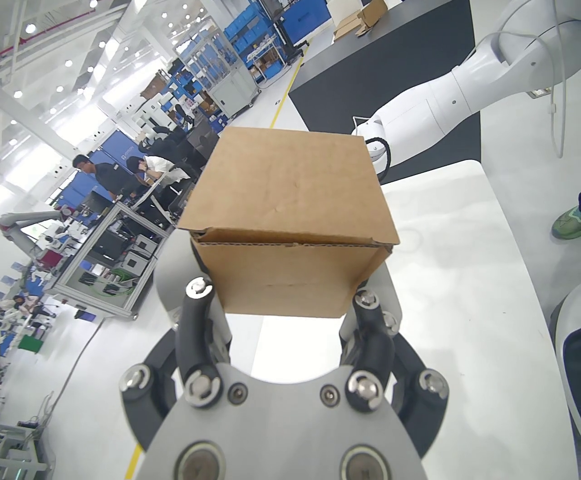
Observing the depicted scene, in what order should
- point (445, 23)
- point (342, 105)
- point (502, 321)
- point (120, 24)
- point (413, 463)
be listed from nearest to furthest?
point (413, 463) → point (502, 321) → point (445, 23) → point (342, 105) → point (120, 24)

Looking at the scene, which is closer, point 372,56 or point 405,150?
point 405,150

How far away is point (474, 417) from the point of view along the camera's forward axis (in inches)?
11.55

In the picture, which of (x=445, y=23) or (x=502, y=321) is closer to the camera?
(x=502, y=321)

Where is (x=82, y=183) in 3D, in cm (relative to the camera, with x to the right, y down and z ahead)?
(-423.0, -124.5, 432.4)

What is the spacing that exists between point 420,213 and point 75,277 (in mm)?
3259

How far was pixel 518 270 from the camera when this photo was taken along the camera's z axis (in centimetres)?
35.6

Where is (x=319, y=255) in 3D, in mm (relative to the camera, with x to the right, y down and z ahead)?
(14, 5, 86)

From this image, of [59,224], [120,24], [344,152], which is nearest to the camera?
[344,152]

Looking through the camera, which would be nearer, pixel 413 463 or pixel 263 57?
pixel 413 463

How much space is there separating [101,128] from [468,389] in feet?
24.720

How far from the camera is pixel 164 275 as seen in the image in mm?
92

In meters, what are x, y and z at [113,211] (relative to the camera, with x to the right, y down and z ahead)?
(-2.134, -0.397, 2.641)

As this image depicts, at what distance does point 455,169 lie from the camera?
539mm

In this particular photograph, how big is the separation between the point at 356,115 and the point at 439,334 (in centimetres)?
100.1

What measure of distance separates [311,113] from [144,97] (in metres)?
6.916

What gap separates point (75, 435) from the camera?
6.643ft

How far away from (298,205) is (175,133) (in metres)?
4.929

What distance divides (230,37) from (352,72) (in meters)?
6.631

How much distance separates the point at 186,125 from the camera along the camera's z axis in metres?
4.432

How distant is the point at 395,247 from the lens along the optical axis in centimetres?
52.6

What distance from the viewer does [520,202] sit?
1.010 metres

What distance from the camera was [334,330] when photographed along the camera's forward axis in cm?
50.4
